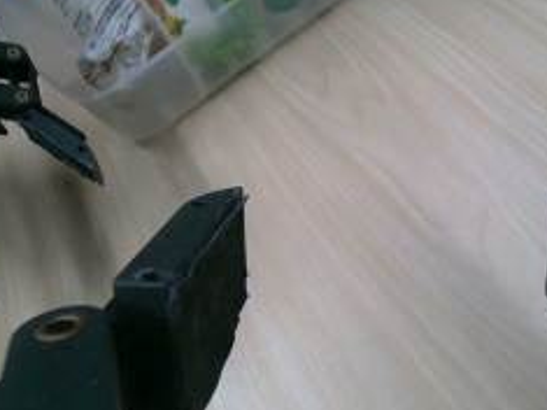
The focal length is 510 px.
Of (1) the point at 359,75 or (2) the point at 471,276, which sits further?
(1) the point at 359,75

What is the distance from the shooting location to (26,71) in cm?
25.4

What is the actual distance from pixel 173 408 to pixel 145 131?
0.894 ft

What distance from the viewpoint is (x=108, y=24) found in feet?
1.020

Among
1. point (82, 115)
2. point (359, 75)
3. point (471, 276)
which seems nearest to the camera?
point (471, 276)

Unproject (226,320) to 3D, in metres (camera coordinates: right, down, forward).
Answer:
(-0.008, 0.020, 0.089)

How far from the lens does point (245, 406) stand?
21.9 centimetres

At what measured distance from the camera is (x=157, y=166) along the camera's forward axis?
32.3 cm

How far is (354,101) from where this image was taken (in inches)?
11.20

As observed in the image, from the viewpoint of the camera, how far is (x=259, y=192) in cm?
27.8

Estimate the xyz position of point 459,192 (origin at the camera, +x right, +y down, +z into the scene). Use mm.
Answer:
(87, -6, 227)

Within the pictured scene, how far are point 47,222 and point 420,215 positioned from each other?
0.232 m

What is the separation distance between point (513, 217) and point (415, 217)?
0.143 ft

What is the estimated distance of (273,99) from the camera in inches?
12.32

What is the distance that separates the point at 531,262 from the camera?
196mm

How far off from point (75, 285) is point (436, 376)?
20.2 centimetres

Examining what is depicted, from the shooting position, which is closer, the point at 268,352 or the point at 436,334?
the point at 436,334

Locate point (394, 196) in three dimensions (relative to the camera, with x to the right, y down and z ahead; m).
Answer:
(0.059, -0.004, 0.241)

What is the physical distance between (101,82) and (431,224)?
0.197 meters

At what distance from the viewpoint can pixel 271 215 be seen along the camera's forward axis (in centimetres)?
26.7

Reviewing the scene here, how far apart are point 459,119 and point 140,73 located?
0.576 ft

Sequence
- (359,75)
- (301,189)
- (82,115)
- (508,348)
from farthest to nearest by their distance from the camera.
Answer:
(82,115) > (359,75) > (301,189) > (508,348)
